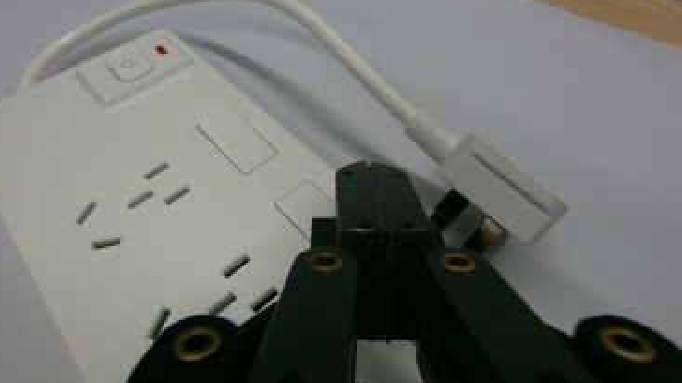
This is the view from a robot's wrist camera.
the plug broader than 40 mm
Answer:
no
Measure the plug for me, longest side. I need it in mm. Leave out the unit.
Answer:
52
